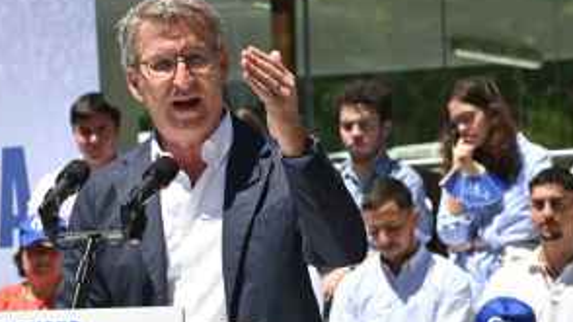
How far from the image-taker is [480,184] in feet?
60.4

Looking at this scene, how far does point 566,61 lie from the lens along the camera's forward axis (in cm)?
2663

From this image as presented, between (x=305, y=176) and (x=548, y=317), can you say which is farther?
(x=548, y=317)

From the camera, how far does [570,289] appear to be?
56.2ft

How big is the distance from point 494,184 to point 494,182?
0.02 m

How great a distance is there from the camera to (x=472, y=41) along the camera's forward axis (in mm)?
25760

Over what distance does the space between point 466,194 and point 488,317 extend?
7.46 feet

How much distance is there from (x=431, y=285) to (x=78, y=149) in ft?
6.20

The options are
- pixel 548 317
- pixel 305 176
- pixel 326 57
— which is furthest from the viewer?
pixel 326 57

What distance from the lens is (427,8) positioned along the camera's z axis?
25.4m

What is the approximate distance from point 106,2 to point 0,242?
547cm

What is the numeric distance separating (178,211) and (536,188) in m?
8.56

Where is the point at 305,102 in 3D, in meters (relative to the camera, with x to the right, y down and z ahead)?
(0.10, -0.31, 23.08)

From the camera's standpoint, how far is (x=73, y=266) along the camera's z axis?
8655 millimetres

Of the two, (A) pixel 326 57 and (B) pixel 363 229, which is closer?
(B) pixel 363 229

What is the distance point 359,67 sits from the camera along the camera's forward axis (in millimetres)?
24001

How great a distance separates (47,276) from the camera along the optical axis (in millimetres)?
17238

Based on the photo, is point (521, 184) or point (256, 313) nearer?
point (256, 313)

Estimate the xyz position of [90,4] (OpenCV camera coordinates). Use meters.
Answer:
(-0.80, -0.64, 17.59)

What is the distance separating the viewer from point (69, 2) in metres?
17.6

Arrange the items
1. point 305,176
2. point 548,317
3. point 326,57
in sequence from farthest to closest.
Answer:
point 326,57, point 548,317, point 305,176

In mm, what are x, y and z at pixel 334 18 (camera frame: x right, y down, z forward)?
(263, -784, 23733)

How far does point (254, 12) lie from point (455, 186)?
15.7 ft
